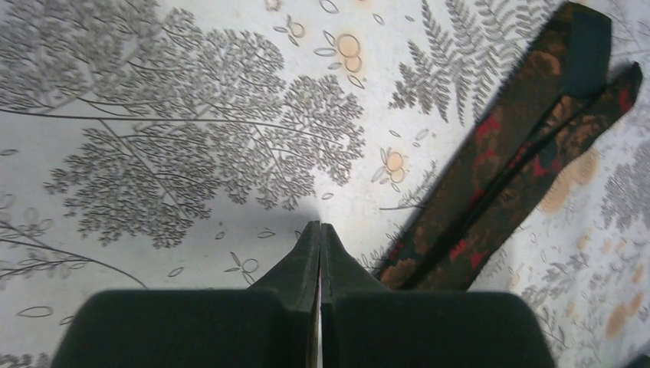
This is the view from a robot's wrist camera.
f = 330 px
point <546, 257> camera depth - 0.254 m
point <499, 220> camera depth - 0.196 m
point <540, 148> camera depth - 0.204 m
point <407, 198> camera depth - 0.177 m
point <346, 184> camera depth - 0.157 m
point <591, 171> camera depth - 0.263 m
